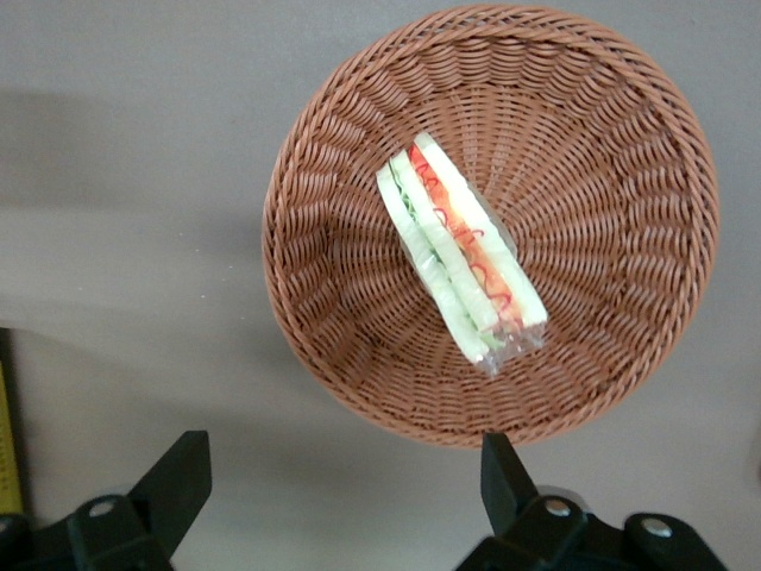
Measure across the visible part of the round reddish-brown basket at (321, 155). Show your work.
True size ≈ 28.8 cm
Edges: (261, 241), (716, 208)
Size in the image = sqrt((716 - 261)^2 + (241 - 208)^2) = 456 px
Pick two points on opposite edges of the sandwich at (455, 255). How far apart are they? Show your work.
True size ≈ 5.4 cm
Edges: (420, 275), (503, 230)
Size in the image = sqrt((503 - 420)^2 + (275 - 230)^2) = 94 px
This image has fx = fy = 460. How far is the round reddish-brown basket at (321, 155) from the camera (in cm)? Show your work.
Distance = focal length * true size / size in the image = 460 * 28.8 / 456 = 29.1 cm
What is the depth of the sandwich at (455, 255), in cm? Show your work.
Distance = focal length * true size / size in the image = 460 * 5.4 / 94 = 26.4 cm
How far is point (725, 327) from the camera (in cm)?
36.5
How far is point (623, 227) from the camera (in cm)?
33.3
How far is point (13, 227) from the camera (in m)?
0.369
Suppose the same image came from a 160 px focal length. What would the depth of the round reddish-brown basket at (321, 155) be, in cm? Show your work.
Distance = focal length * true size / size in the image = 160 * 28.8 / 456 = 10.1 cm
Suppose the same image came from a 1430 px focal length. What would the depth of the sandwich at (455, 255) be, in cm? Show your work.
Distance = focal length * true size / size in the image = 1430 * 5.4 / 94 = 82.1 cm
